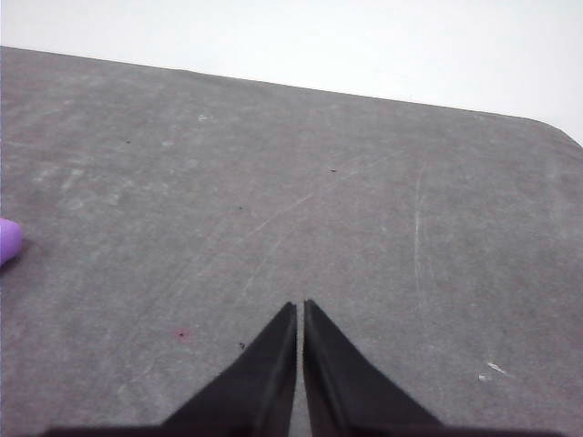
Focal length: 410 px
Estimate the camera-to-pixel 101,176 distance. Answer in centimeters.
38.7
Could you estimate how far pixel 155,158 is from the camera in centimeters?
42.8
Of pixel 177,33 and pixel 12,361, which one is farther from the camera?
pixel 177,33
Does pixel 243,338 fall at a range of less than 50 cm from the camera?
Yep.
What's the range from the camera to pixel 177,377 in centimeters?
22.6
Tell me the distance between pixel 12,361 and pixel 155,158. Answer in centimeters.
24.9
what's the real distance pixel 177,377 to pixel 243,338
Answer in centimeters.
4.4
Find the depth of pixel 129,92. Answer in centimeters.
57.7
